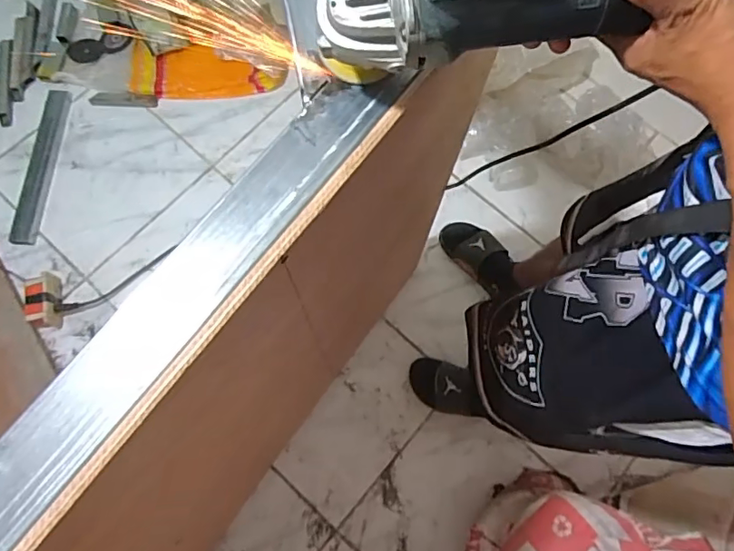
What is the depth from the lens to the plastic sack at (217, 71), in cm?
131.4
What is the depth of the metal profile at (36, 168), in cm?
124.8
